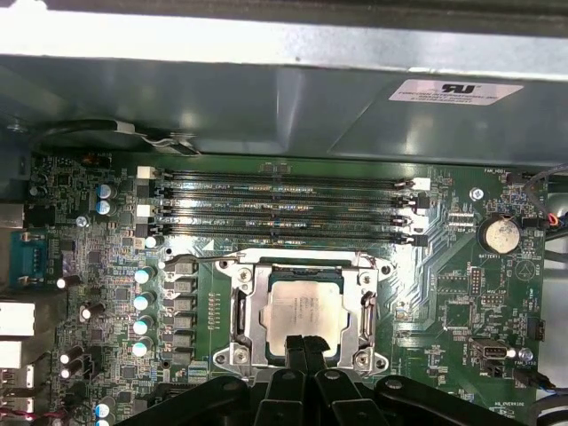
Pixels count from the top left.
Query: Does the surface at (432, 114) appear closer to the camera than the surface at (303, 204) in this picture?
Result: yes
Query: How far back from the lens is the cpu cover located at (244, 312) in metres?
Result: 0.200
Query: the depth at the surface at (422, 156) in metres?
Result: 0.195
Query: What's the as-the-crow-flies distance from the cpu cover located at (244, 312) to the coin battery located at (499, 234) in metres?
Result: 0.153
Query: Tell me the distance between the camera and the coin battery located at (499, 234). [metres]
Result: 0.201
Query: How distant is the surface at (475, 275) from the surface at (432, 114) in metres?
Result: 0.132
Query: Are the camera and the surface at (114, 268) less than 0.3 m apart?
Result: yes
